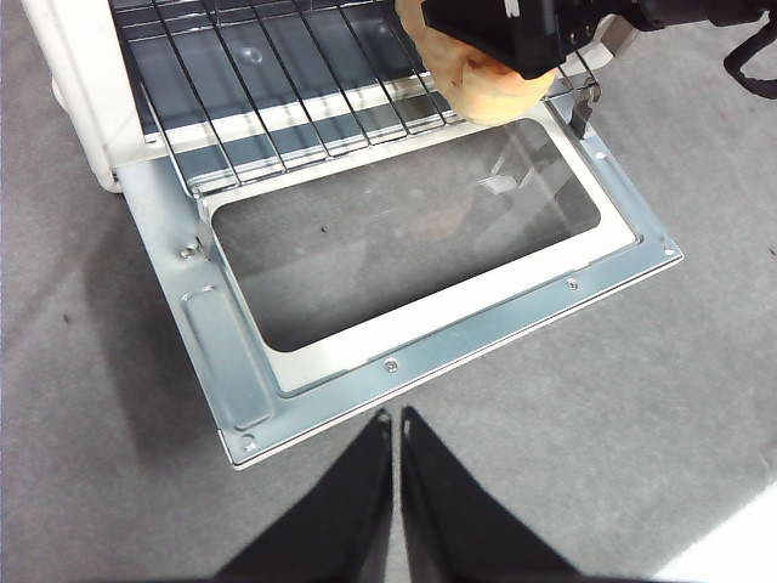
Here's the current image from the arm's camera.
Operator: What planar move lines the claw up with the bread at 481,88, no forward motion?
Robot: 41 mm right, then 71 mm up
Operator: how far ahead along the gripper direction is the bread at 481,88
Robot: 174 mm
